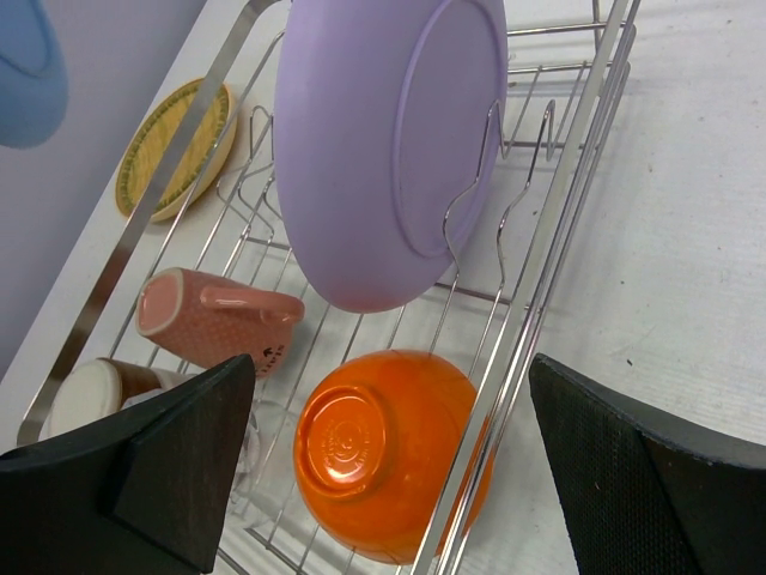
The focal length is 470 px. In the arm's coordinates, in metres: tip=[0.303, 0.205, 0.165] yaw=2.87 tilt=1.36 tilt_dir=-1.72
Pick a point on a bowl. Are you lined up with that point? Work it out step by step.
Bowl: at (383, 455)
Going straight down, the gripper lands at: (522, 426)
Error right in the picture ≈ -0.043 m
Error up in the picture ≈ -0.022 m
Picture right, in the arm's axes = (cos(yaw), sin(yaw)) = (cos(2.87), sin(2.87)) = (-0.963, 0.268)
Picture up, in the arm's axes = (-sin(yaw), cos(yaw)) = (-0.268, -0.963)
Move = error right × picture right + error up × picture up = -0.043 × (-0.963, 0.268) + (-0.022) × (-0.268, -0.963) = (0.047, 0.010) m
New position = tip + move = (0.303, 0.205) + (0.047, 0.010) = (0.350, 0.215) m
Distance to move = √(0.047² + 0.010²) = 0.048 m
Lined up (within 0.02 m)? 0.048 ≥ 0.02, so no
